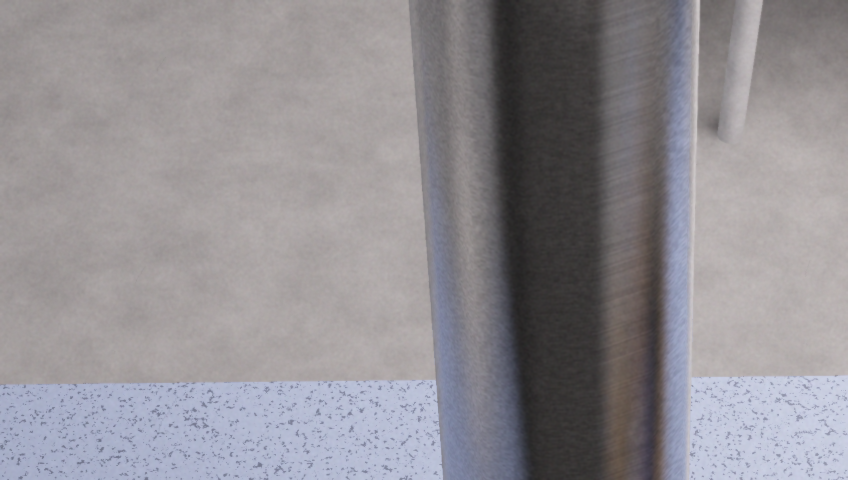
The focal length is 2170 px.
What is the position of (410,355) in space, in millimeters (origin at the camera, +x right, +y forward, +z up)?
(-13, 2149, -114)

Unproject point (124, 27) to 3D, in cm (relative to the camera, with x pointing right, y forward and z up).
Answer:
(-34.8, 252.5, 24.7)

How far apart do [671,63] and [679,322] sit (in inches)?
3.11

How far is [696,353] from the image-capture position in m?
2.155

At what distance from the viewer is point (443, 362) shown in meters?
0.551

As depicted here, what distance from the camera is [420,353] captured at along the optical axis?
2.151 meters

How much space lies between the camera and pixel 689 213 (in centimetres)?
52.4

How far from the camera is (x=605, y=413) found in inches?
21.09

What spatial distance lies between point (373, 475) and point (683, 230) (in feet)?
1.921

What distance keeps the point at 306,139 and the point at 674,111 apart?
6.231 ft

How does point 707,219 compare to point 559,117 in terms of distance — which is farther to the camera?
point 707,219

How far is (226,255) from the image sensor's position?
2.249 metres

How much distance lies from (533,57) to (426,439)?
649mm

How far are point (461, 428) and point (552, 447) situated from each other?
2.7 cm

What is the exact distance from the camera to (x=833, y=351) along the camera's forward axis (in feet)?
7.084

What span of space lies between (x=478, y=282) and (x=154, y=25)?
80.84 inches

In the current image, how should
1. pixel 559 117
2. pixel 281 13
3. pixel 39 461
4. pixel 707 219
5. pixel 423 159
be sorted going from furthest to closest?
pixel 281 13, pixel 707 219, pixel 39 461, pixel 423 159, pixel 559 117

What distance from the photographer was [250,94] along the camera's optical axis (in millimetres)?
2439

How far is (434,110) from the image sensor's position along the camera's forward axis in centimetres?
49.9

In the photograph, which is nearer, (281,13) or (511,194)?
(511,194)

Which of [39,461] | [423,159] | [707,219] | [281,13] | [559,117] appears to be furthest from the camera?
[281,13]

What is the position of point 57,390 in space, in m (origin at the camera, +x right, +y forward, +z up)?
(-0.190, 1.127, -0.078)

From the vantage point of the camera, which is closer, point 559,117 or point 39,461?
point 559,117
